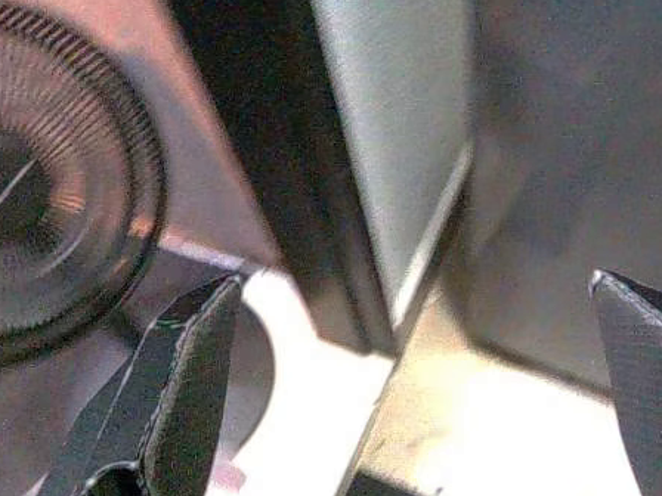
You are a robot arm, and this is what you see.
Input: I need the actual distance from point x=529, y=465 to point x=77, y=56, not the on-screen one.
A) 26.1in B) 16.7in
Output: A
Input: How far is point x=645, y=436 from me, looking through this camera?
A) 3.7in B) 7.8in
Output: A
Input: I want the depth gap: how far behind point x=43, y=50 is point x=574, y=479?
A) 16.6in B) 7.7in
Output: B
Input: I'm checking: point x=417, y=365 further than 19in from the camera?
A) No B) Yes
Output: B
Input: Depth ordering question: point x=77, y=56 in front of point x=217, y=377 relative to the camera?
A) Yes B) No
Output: B
